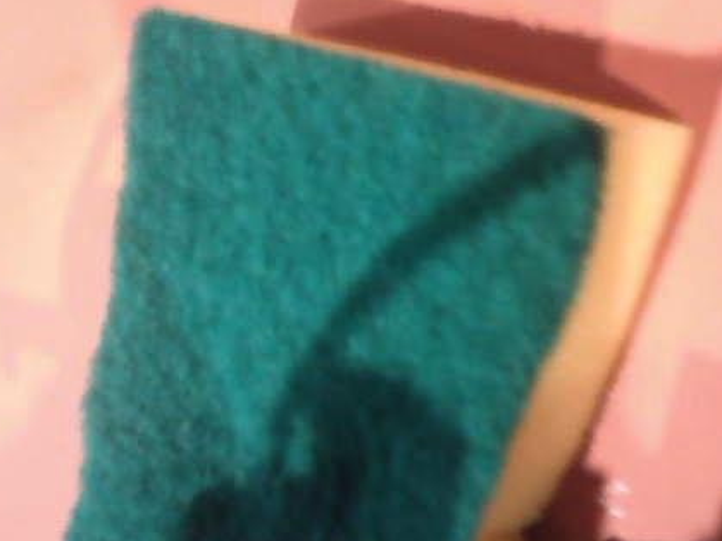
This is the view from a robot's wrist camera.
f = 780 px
(1) Can you measure pixel (x=531, y=100) to pixel (x=271, y=128)? Give it in m. Reply in plain English.
Solution: Approximately 0.034 m.
(2) I'd like the distance from the camera to pixel (x=590, y=152). Give it in m. Reply in plain English.
Solution: About 0.075 m from the camera.
(3) Where in the image do you see the sponge, and how far from the camera (in m)? (Use 'absent' if it's out of view.)
Solution: (x=347, y=357), 0.094 m
